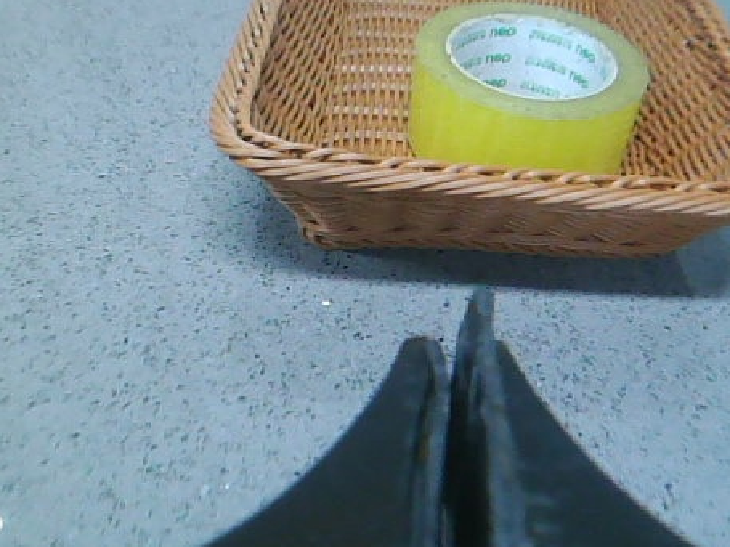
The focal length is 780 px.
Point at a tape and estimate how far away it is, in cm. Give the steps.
Pixel: (483, 100)
Edges: (412, 75), (641, 98)
Size in pixels = sqrt((641 - 412)**2 + (98 - 75)**2) = 230 px
Physical size ~ 10.2 cm
Distance from the camera = focal length * physical size / size in pixels = 780 * 10.2 / 230 = 34.6 cm
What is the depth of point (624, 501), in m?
0.073
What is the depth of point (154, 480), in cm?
25.4
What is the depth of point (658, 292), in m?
0.348
